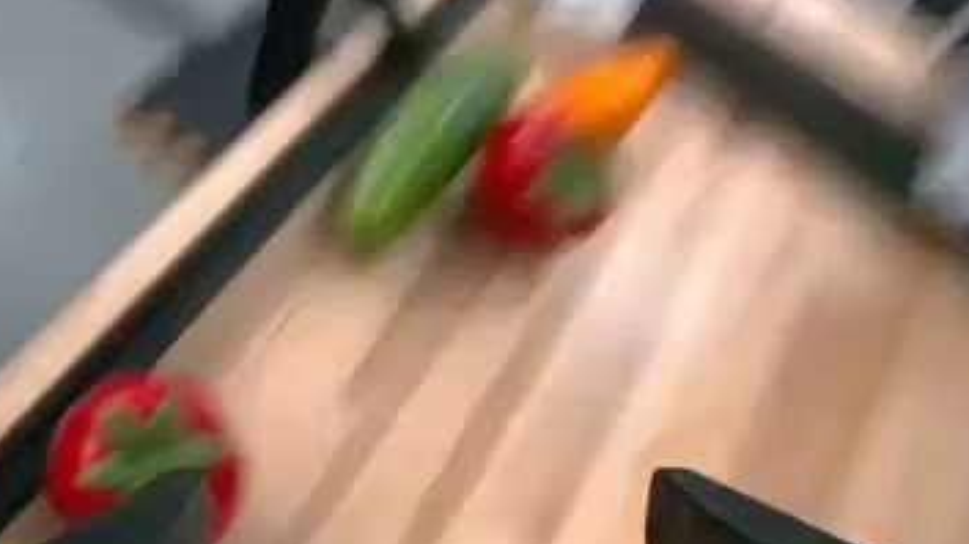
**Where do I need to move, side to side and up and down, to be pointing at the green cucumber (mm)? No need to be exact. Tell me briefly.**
Shift 34 millimeters right and 25 millimeters up.

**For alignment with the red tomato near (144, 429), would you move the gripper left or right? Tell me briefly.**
Hmm, left.

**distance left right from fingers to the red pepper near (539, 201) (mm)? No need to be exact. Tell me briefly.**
I'd say 71 millimeters right.

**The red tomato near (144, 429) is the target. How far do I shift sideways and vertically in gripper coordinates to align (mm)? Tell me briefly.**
You'd move 81 millimeters left and 66 millimeters down.

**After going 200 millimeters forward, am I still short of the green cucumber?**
Yes.

